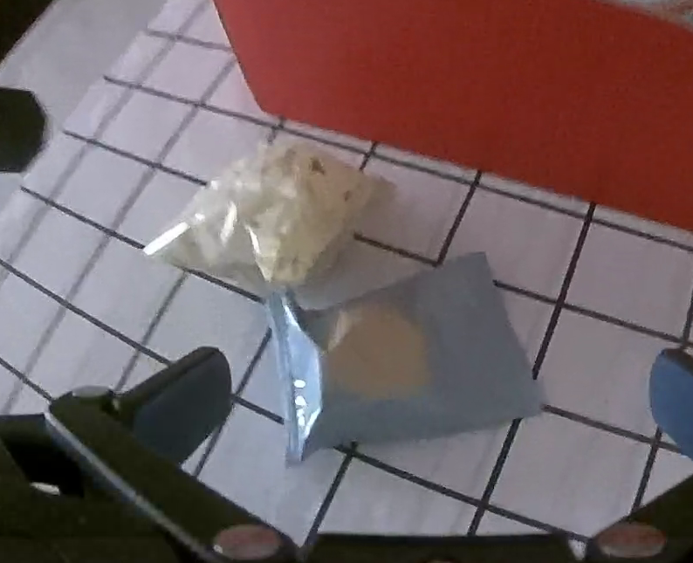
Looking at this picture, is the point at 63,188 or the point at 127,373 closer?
the point at 127,373

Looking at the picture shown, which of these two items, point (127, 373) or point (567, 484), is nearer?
point (567, 484)

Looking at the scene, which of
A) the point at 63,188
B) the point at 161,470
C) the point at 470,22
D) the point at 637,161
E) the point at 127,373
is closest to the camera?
the point at 161,470

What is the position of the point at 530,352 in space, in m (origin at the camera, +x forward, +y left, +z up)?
(0.221, -0.063, -0.026)

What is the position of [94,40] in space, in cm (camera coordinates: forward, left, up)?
(36.0, 15.9, 14.1)

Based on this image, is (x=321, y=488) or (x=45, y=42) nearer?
(x=321, y=488)

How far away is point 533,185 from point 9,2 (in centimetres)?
200.5

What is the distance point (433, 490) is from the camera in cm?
20.7

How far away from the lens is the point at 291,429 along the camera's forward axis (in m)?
0.223

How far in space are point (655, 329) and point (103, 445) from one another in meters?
0.195

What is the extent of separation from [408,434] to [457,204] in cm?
9.5

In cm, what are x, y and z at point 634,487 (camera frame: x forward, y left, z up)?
(19.2, -9.1, -7.0)

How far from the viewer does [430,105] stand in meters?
0.230

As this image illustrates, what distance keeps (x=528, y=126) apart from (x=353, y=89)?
0.071m

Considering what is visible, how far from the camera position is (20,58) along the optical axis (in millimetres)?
372

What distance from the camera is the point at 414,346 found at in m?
0.215

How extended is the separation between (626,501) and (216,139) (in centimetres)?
23.0

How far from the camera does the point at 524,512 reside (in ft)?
0.646

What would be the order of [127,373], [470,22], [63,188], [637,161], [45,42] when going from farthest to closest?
[45,42] → [63,188] → [127,373] → [637,161] → [470,22]

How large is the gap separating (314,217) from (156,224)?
3.99 inches

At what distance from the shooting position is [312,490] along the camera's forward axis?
216mm

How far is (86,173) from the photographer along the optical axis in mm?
306

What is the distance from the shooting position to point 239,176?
8.91 inches
